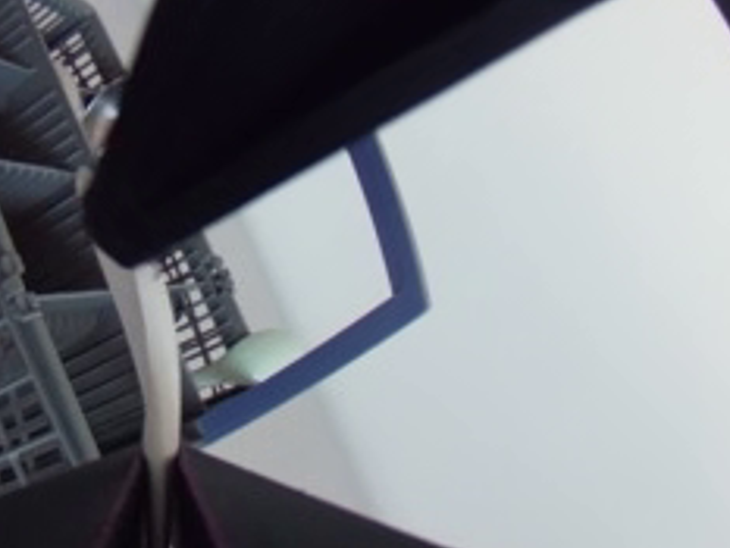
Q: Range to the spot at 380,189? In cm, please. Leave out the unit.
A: 22.9
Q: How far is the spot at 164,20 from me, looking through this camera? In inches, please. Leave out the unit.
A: 3.5
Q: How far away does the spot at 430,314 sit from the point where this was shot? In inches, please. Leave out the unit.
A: 30.0
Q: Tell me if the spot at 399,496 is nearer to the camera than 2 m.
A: yep
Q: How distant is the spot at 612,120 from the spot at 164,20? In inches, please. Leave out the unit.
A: 28.4
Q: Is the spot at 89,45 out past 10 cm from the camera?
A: yep
